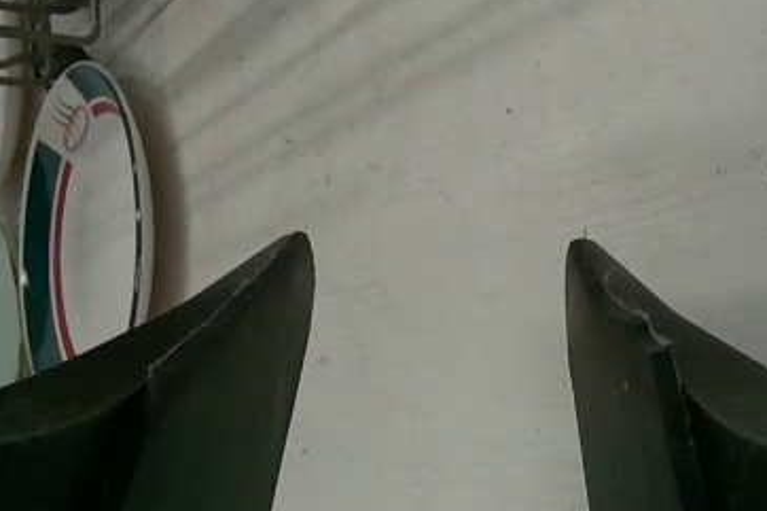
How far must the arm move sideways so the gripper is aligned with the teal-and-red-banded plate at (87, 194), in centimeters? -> Around 22.3 cm left.
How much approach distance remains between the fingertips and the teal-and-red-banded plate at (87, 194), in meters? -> The teal-and-red-banded plate at (87, 194): 0.214 m.
